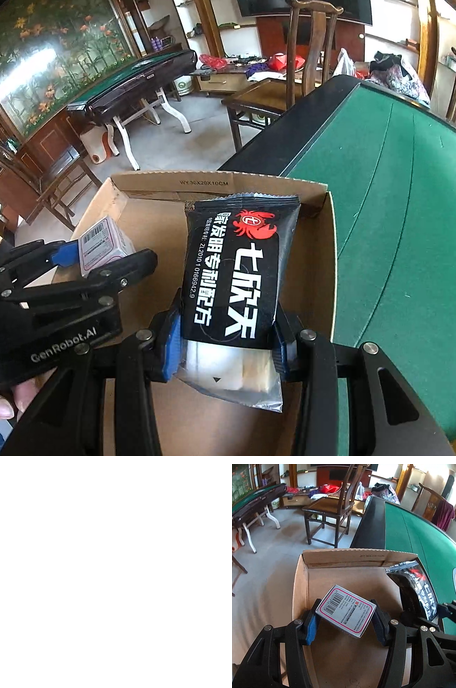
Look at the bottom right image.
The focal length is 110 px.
Query: Give the depth of the green table at <416, 533> relative to the camera.
Result: 294 mm
Query: Identify the one closer to the camera: the wooden chair at <332, 506> or the open cardboard box at <345, 560>.
Result: The open cardboard box
Query: How far from the camera would you say the spot at pixel <352, 551> is?
Result: 133 mm
Query: Tell which is farther away: the spot at pixel <419, 609> or the spot at pixel <290, 632>.
Result: The spot at pixel <419, 609>
Query: What's the depth of the barcode at <333, 604> in this frame?
Result: 91 mm
Query: depth of the spot at pixel <371, 492>
Result: 1367 mm
